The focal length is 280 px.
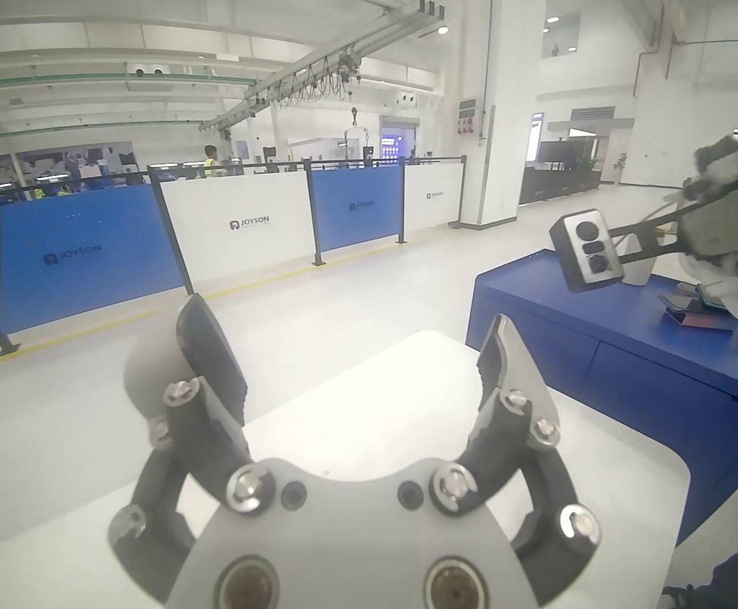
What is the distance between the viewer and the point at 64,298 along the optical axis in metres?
2.173

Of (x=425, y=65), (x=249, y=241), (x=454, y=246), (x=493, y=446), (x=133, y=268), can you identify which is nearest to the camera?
(x=493, y=446)

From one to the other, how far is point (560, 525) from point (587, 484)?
519mm

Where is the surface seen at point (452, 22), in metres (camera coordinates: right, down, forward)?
(1.324, -3.958, 3.592)

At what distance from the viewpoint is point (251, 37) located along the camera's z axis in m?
4.172

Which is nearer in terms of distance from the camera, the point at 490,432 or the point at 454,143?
the point at 490,432

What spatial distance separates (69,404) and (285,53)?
5.826 m

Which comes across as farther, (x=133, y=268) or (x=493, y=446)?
(x=133, y=268)

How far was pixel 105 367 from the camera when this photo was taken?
1856mm

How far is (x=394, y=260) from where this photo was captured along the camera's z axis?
3.484 metres

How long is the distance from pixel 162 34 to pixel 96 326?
14.295ft

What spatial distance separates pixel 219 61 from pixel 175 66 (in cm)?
69.1

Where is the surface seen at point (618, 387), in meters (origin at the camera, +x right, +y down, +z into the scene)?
(0.535, 0.170, 0.535)

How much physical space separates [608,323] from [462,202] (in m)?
4.477

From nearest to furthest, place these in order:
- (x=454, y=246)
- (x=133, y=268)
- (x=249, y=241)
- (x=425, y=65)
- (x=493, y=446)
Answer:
(x=493, y=446) < (x=133, y=268) < (x=249, y=241) < (x=454, y=246) < (x=425, y=65)

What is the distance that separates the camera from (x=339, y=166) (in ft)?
10.737

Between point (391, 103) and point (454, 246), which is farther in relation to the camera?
point (391, 103)

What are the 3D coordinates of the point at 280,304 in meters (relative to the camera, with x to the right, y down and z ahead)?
(-0.724, 0.002, 2.568)

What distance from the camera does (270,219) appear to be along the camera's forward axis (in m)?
2.972

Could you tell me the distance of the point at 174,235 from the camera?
8.199 ft

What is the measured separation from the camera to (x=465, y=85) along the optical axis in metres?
3.805

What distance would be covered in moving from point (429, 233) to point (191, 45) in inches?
185.23

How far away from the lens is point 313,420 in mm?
545
